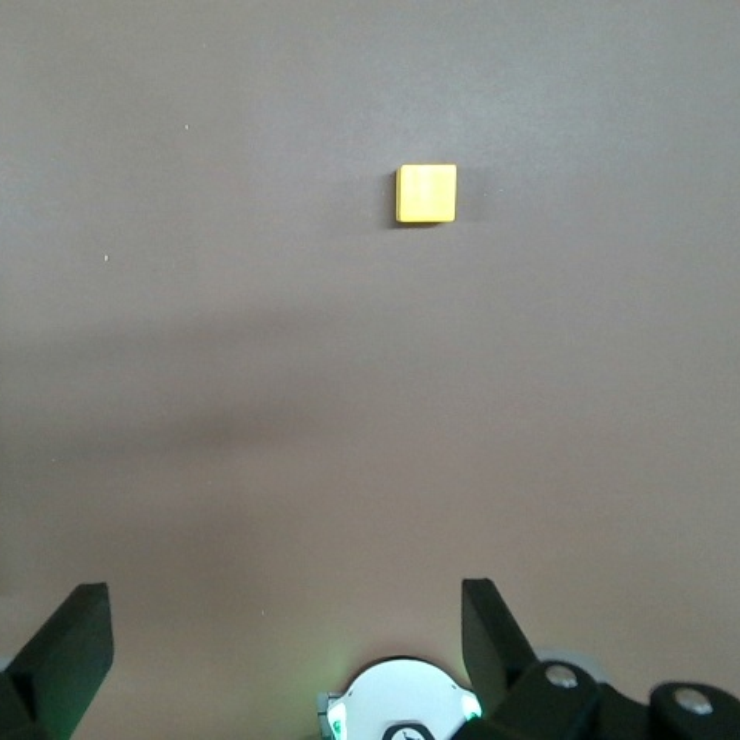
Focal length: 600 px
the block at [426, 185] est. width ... 5.3 centimeters.
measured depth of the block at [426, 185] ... 54.1 centimeters.
